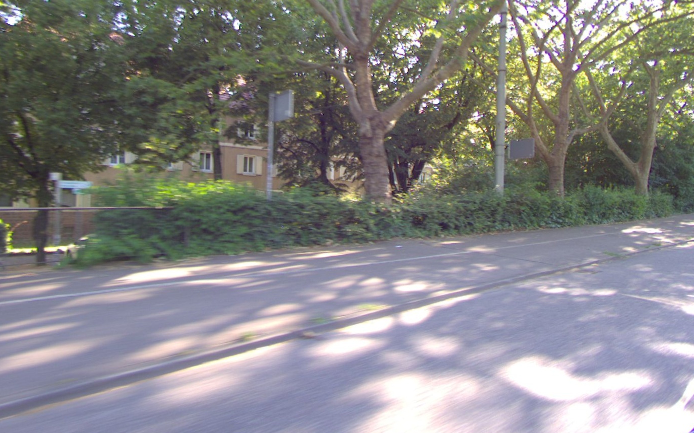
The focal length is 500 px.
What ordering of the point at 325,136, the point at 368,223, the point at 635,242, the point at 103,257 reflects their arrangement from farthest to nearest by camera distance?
1. the point at 325,136
2. the point at 635,242
3. the point at 368,223
4. the point at 103,257

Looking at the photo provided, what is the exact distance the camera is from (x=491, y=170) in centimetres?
2041

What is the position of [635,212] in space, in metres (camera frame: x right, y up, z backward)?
(14.42, 0.25, -26.77)

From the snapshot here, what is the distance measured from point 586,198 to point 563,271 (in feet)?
45.1

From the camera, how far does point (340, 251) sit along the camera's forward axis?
37.0ft

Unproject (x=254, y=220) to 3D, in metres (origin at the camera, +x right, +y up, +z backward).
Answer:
(-2.06, -0.10, -10.93)

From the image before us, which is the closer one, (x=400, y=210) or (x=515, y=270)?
(x=515, y=270)

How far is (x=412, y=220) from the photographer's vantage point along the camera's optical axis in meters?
14.7

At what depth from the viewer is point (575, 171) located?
32.3 meters

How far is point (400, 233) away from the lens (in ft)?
46.6

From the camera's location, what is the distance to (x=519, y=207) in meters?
19.2

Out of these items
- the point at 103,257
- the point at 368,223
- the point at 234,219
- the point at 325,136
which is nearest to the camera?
the point at 103,257

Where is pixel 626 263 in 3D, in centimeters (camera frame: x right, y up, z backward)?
(619, -98, -1194)

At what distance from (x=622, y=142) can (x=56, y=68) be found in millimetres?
29603

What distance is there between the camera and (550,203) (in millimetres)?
20193

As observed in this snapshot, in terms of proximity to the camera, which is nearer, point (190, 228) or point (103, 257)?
point (103, 257)

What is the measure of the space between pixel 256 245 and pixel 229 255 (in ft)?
3.77

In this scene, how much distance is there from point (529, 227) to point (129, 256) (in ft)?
48.5

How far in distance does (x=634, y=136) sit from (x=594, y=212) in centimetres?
1195

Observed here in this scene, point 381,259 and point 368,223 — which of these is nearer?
point 381,259

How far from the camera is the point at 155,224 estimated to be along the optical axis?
943 cm

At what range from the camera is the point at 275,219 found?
453 inches

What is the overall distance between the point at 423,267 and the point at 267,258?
2.99 metres
